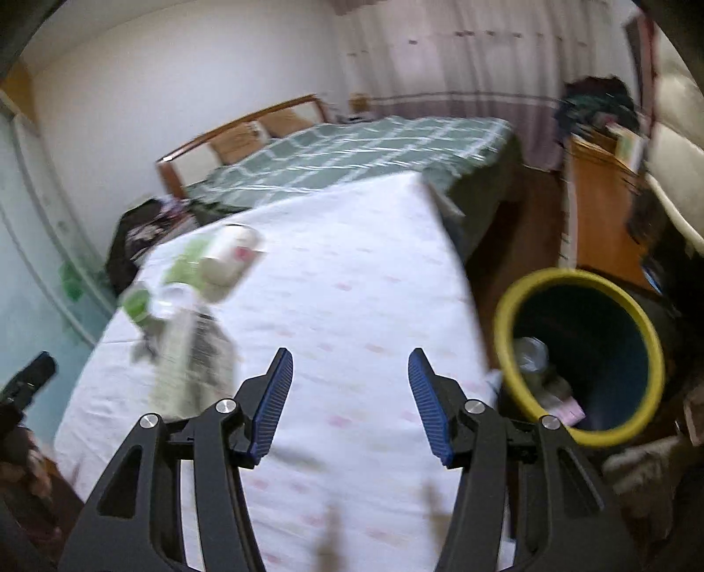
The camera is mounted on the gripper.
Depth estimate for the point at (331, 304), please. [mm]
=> 274
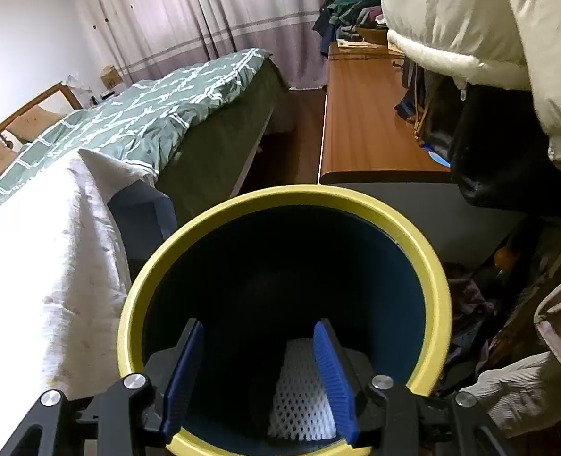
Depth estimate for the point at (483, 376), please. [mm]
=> 310
